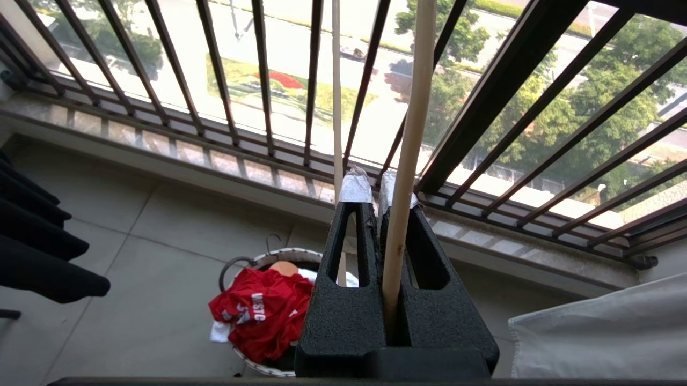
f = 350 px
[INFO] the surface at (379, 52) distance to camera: 752 mm
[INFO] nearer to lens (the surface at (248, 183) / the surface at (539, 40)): the surface at (539, 40)
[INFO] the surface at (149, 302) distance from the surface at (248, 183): 563 mm
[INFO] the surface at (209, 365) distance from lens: 1182 mm
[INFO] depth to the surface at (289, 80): 903 mm
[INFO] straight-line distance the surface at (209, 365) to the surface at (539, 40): 1309 mm
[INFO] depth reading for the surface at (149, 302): 1244 mm
